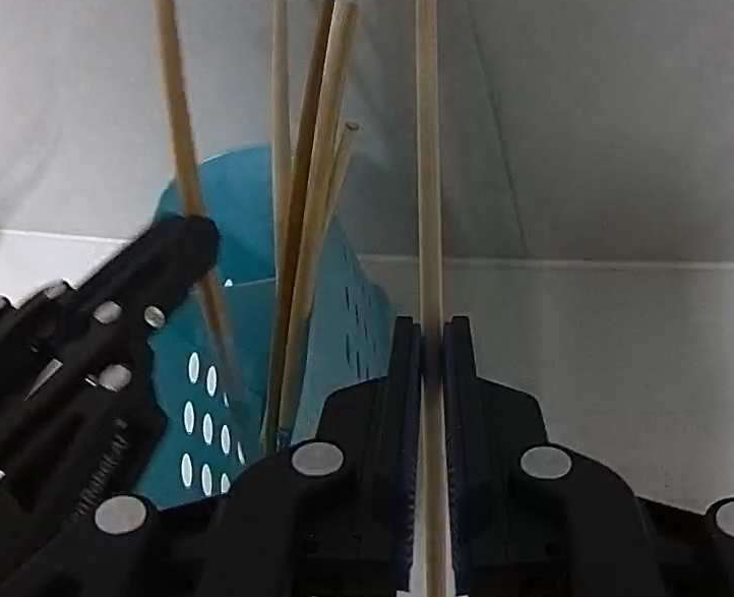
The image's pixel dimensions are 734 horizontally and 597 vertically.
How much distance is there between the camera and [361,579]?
7.5 cm

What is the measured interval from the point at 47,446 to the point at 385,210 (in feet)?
0.810

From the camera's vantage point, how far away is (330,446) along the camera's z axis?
0.087 metres

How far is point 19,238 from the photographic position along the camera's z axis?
0.538 m

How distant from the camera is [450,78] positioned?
24.6 cm

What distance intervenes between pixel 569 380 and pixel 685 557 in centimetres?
24.7

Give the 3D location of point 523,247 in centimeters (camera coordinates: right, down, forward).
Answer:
(8.6, -2.7, 33.9)

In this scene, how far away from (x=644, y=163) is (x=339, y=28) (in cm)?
15.8

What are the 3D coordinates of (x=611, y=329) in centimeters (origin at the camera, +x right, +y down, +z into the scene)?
(12.8, 1.9, 31.4)

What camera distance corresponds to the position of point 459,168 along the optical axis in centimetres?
29.5

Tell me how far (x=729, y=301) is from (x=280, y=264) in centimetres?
23.7

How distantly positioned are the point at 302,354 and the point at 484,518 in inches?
6.15

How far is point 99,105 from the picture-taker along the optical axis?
0.330 metres

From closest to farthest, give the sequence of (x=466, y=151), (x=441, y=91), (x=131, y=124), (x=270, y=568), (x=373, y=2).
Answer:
(x=270, y=568) → (x=373, y=2) → (x=441, y=91) → (x=466, y=151) → (x=131, y=124)

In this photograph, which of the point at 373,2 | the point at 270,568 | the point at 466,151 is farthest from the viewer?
the point at 466,151

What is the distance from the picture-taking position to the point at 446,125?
27.1 centimetres

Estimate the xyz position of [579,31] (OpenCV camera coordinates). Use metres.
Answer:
(0.079, -0.098, 0.207)

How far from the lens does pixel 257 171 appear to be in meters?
0.280

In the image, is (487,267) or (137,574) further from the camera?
(487,267)

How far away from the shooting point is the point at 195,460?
0.264 metres

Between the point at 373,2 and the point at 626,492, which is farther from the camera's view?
the point at 373,2

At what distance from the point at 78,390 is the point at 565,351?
0.248 m

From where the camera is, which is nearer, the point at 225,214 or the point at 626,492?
the point at 626,492
